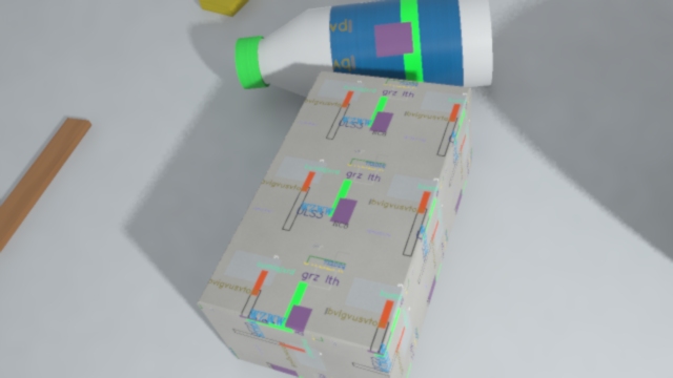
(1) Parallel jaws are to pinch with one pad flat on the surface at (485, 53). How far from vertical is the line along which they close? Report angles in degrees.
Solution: 69
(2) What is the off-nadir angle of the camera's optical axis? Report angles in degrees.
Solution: 40
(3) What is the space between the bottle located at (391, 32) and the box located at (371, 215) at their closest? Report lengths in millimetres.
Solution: 18
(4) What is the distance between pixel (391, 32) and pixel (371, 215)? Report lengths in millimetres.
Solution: 123
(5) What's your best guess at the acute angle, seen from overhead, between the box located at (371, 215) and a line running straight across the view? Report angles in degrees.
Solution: 70
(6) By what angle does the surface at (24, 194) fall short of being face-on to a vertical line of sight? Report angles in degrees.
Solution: 0
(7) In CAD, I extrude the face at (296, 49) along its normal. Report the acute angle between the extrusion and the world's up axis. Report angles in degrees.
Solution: 47
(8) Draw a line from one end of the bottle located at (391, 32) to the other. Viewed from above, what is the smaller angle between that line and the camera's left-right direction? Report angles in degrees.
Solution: 3
